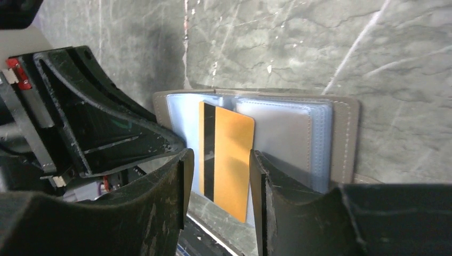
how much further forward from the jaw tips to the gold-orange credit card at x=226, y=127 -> 3 cm
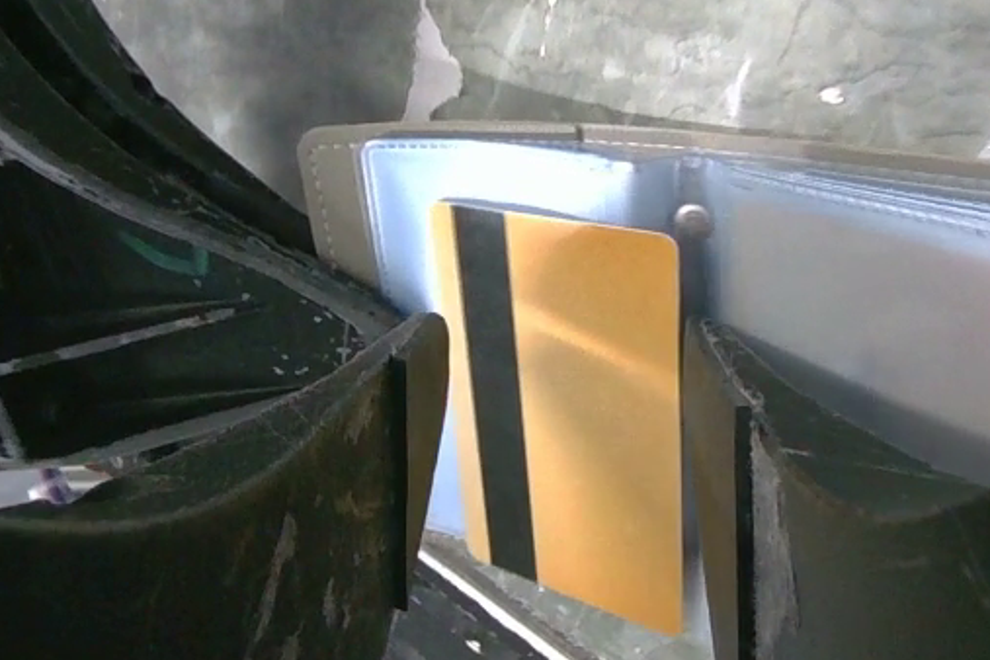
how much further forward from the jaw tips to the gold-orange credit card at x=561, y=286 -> 1 cm
